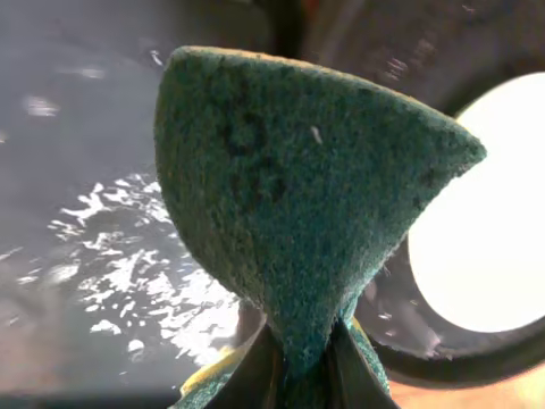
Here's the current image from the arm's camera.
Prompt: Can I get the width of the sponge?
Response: 6.3 centimetres

